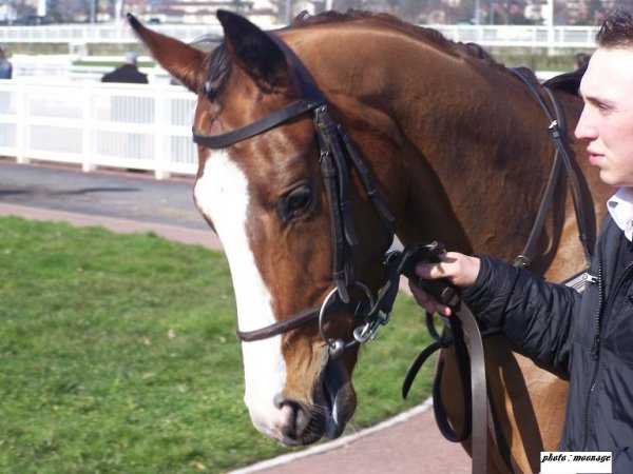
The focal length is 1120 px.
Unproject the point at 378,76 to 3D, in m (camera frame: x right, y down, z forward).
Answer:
(0.16, -0.41, 2.83)

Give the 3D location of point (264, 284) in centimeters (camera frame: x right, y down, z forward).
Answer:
(-12, 11, 262)

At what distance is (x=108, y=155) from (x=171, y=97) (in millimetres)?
1912

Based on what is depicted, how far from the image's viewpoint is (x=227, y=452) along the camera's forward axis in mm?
5461

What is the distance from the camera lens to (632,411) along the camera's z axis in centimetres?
227

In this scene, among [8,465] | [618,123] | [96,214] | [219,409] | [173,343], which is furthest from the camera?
[96,214]

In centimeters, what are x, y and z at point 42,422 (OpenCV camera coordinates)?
(-139, 94, 565)

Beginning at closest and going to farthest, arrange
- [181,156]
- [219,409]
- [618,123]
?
1. [618,123]
2. [219,409]
3. [181,156]

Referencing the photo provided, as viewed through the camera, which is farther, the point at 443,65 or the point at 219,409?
the point at 219,409

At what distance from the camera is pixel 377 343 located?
763cm

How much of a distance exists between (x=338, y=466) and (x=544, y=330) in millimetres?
2896

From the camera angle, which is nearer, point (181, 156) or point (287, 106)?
point (287, 106)

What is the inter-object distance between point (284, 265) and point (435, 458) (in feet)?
10.6

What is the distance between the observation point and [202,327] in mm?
7727

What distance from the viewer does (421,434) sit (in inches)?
236

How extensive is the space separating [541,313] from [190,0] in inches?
763

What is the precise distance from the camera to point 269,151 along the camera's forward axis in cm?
262

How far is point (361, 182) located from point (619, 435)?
2.84 feet

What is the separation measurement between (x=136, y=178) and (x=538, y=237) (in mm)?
15176

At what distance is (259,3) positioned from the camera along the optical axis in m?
8.34

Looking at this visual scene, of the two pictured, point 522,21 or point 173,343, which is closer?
point 173,343

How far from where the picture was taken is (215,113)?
2713 mm

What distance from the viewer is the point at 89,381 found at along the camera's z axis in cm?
644
